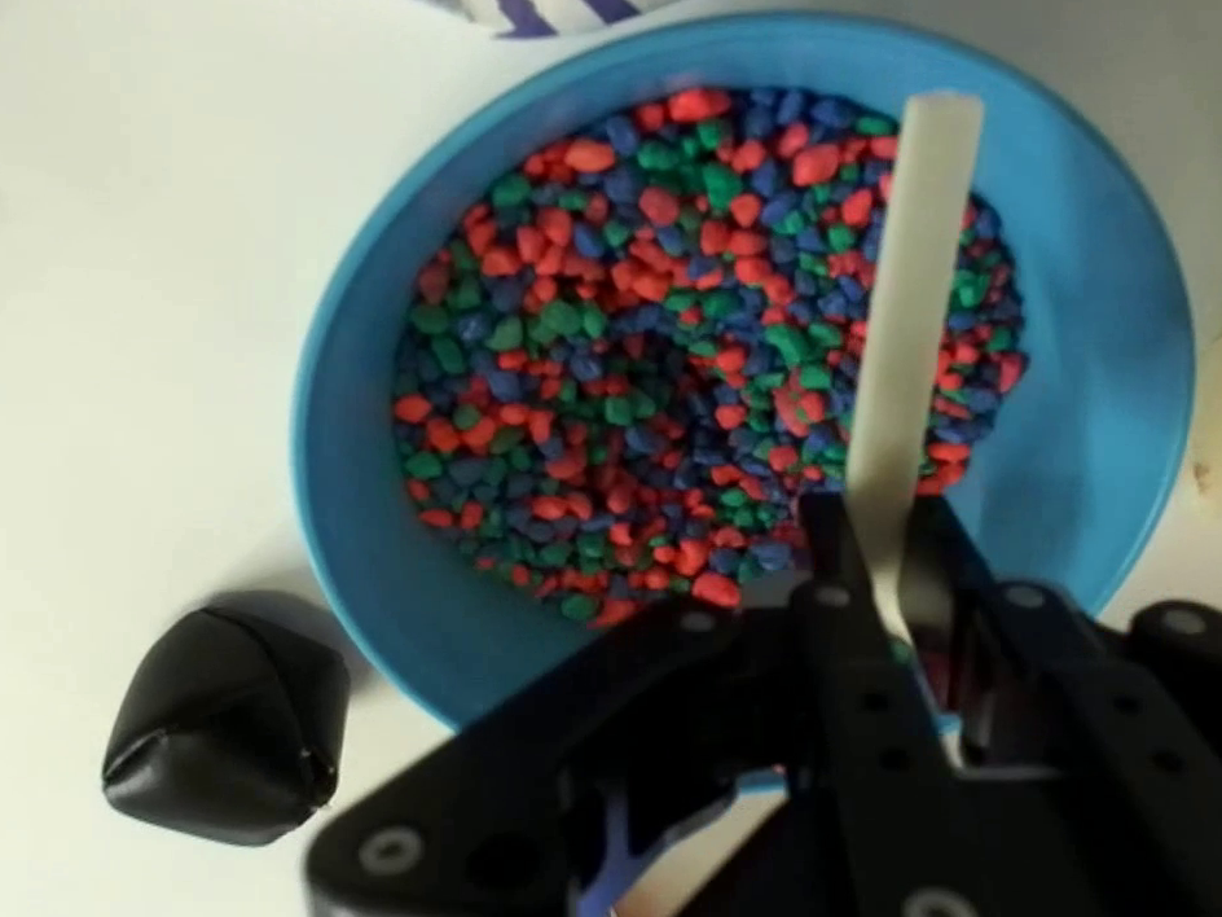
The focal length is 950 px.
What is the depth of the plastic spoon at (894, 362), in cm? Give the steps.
Actual span ≈ 1.2 cm
Opposite edges: (863, 358), (936, 368)
Apparent span = sqrt((936 - 863)^2 + (368 - 358)^2) = 74 px
Depth = focal length * actual span / apparent span = 950 * 1.2 / 74 = 15.4 cm
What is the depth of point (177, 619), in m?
0.265
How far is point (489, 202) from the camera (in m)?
0.176
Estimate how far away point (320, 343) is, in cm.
15.7
